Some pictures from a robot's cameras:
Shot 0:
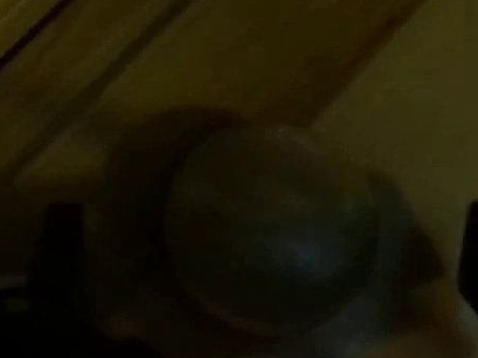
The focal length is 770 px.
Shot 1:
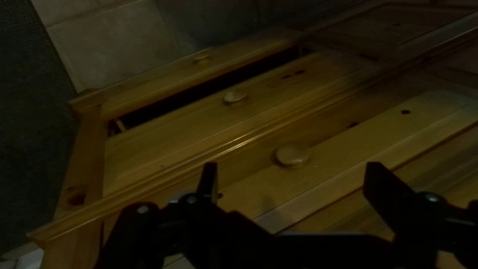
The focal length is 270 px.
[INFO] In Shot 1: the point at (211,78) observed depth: 613 mm
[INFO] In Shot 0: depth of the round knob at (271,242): 157 mm
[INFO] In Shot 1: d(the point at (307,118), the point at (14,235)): 1003 mm
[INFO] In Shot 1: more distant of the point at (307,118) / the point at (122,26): the point at (122,26)
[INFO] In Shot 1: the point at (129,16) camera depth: 700 mm
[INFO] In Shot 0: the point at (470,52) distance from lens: 196 mm
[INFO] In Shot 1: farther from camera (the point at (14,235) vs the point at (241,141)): the point at (14,235)
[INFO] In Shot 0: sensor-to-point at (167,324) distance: 169 mm
